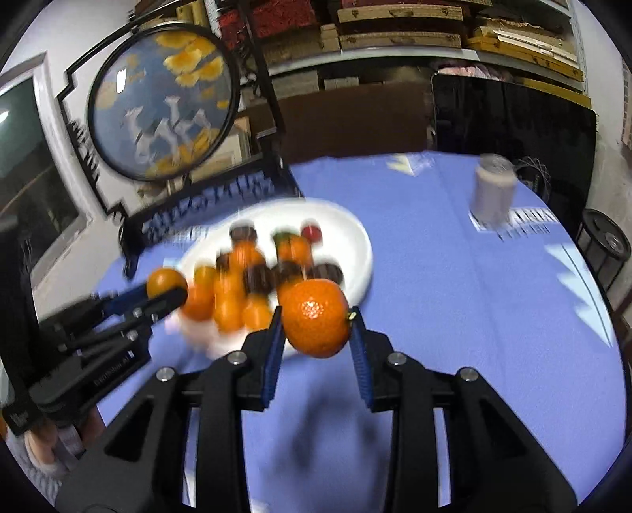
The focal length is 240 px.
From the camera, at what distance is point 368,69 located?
2.778 feet

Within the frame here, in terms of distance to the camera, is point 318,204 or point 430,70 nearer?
point 318,204

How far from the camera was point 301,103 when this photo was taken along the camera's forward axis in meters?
0.957

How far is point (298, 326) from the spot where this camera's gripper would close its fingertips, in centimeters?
2.5

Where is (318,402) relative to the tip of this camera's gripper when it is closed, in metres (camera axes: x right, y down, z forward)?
(0.001, 0.093, 0.048)

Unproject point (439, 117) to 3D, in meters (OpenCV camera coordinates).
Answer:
(0.491, -0.528, 0.767)

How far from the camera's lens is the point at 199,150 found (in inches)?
14.57

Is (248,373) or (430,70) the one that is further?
(430,70)

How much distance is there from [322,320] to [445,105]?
3.263ft

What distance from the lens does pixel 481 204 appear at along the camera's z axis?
280 millimetres

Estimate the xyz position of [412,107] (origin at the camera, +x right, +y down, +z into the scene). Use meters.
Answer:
(0.406, -0.603, 0.841)

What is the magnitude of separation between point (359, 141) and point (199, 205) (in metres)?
0.811

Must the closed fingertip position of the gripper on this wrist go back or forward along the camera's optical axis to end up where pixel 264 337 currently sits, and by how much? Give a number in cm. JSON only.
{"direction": "back", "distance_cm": 3.6}

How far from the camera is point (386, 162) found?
493 millimetres

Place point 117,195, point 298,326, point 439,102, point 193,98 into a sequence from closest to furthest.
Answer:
point 298,326
point 193,98
point 439,102
point 117,195

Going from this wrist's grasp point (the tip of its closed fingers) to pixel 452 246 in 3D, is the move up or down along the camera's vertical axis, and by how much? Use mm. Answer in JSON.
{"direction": "up", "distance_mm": 41}

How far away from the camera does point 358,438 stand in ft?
0.480

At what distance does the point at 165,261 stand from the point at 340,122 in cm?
91.1

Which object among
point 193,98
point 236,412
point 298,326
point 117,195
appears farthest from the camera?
point 117,195

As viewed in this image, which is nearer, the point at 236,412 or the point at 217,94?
the point at 236,412

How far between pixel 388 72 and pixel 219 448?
1.206m

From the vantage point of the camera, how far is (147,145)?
1.073ft

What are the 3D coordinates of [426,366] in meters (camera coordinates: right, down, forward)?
(0.096, 0.102, 0.179)

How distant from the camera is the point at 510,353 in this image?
15.5 cm

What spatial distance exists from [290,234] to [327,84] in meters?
0.971

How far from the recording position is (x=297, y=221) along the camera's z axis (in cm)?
36.1

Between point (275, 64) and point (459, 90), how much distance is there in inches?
30.96
